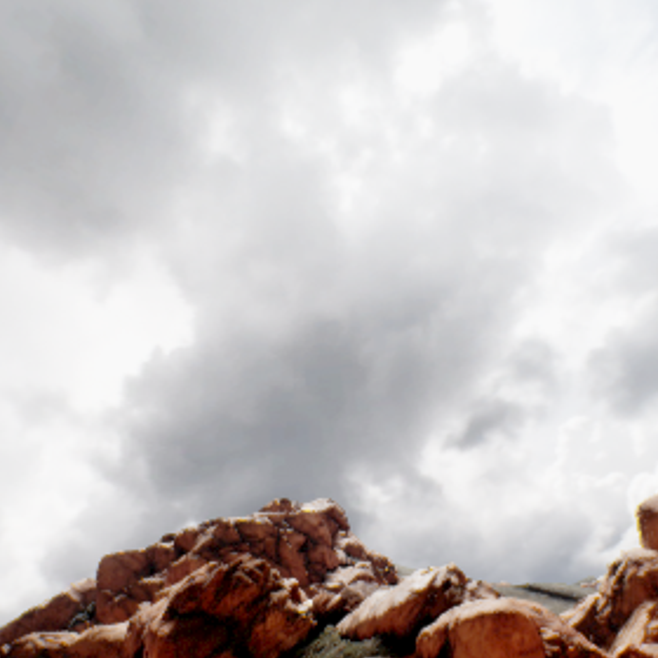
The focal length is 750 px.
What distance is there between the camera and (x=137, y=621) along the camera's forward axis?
198 feet

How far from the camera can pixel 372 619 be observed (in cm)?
4315

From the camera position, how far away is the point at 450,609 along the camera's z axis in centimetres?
3937

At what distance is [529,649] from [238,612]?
2398 centimetres

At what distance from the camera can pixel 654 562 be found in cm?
7239

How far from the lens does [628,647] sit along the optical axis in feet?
158

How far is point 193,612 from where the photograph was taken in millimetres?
53888

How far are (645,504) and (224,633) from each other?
4813 centimetres

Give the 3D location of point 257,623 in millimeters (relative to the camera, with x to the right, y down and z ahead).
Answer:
(-4770, 19897, 50622)

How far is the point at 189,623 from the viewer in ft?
174

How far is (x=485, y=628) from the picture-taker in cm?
3569

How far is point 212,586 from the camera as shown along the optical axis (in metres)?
53.5

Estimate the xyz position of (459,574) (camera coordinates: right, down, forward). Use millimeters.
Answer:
(7761, 14612, 44343)

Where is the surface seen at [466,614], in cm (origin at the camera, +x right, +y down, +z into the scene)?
(687, 1426, 3724)
